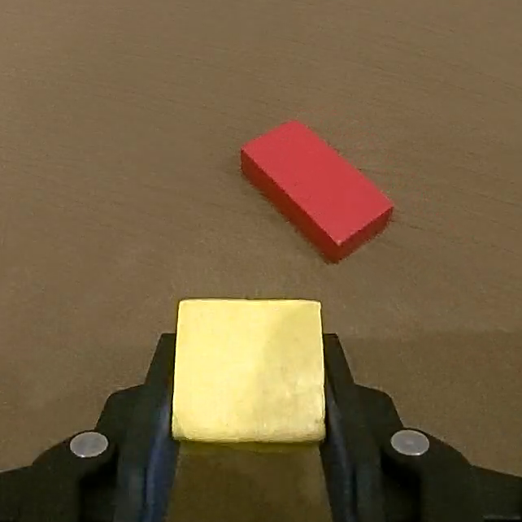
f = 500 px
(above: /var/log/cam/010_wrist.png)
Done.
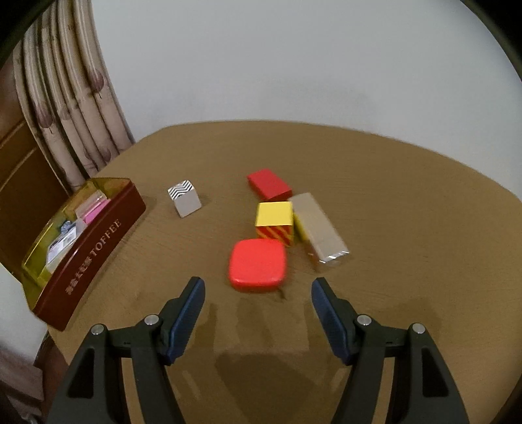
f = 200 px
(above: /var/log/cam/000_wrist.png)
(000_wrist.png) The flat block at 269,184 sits 22.8cm from the camera.
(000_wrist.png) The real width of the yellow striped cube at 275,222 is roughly 3.2cm.
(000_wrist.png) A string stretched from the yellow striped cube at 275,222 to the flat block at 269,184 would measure 7.5cm.
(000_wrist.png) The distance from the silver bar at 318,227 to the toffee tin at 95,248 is 26.0cm.
